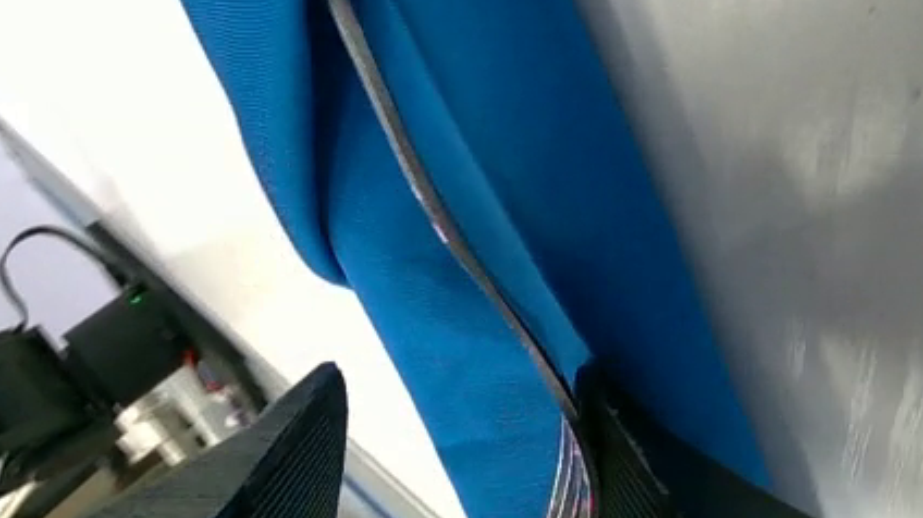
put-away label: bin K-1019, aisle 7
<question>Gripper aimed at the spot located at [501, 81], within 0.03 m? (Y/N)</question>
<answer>N.</answer>
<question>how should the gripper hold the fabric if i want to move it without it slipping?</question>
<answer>pinch a fold firmly, lift slowly</answer>
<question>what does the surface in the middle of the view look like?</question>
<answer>a plain white tabletop</answer>
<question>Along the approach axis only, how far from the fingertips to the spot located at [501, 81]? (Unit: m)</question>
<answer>0.008</answer>
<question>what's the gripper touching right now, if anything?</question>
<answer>looks like blue fabric with a thin grey edge</answer>
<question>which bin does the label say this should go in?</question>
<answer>it should go in bin K-1019.</answer>
